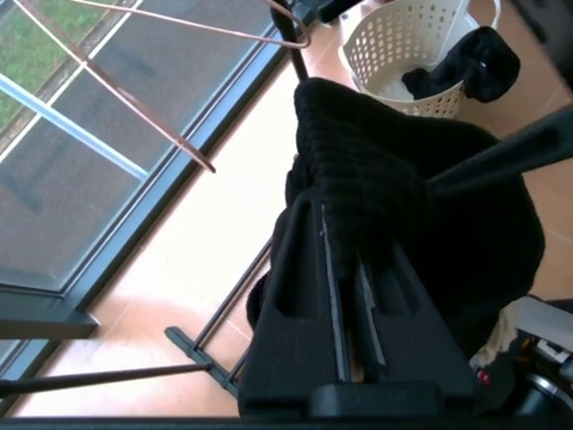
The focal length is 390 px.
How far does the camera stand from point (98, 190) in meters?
1.285

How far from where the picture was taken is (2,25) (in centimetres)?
85.5

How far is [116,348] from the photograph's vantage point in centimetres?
136.0

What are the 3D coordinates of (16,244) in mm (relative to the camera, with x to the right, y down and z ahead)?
(-785, 85, 1160)

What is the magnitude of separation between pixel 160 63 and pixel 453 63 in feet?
2.922

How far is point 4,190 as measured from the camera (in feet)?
3.448

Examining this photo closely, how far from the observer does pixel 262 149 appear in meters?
1.459

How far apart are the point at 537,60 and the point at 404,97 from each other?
0.495 metres

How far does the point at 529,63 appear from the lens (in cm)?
137.0

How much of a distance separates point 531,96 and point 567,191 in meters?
0.370

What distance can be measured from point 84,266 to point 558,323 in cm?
143.6

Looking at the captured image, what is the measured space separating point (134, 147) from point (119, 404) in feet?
2.807

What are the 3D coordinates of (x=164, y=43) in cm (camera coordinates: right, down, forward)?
(-36.6, -51.2, 117.9)

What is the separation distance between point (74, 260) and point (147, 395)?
0.520 meters

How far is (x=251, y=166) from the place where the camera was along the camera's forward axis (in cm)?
144.9

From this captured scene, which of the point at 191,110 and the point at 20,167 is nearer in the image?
the point at 20,167

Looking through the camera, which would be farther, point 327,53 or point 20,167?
point 327,53

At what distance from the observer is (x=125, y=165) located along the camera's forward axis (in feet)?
4.314

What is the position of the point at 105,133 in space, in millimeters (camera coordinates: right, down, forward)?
(-542, -245, 1190)

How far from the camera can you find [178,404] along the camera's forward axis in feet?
4.187
